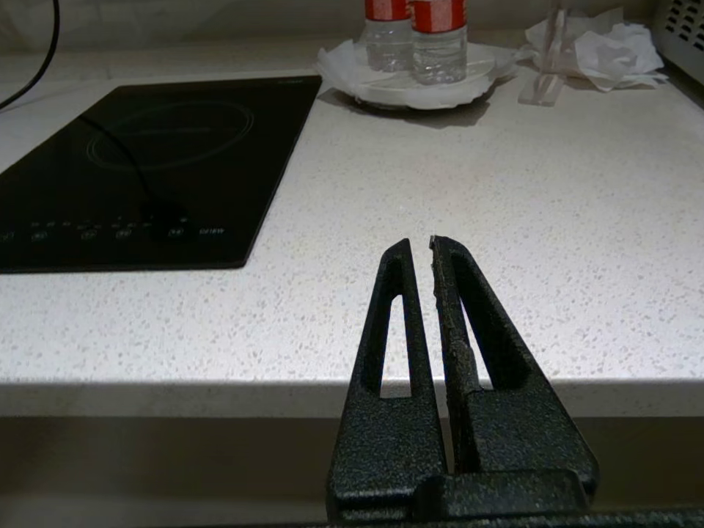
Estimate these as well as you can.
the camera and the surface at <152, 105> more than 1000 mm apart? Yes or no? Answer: No.
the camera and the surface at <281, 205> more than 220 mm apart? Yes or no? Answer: Yes.
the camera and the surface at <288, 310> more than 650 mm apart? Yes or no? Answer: No.
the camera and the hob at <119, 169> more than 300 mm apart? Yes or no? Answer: Yes.
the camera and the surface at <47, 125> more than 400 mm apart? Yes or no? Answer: Yes.
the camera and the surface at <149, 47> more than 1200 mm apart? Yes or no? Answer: No.
